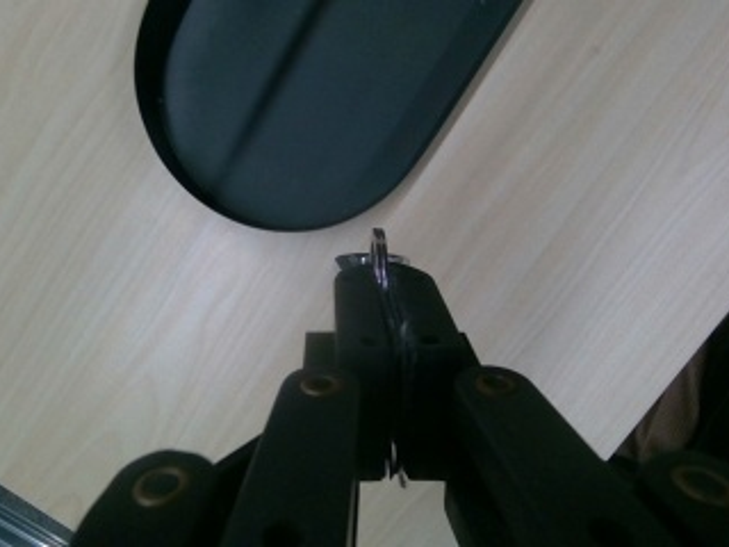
Seen from the camera, the point at (588, 242) lies at a depth of 11.2 inches.
The point at (349, 304) lies at roughly 3.9 inches from the camera.
A string stretched from the point at (518, 320) to the point at (677, 39) would measure 6.7 inches.
Looking through the camera, the point at (518, 320) is about 11.4 inches away.
The depth of the point at (490, 523) is 2.5 inches.
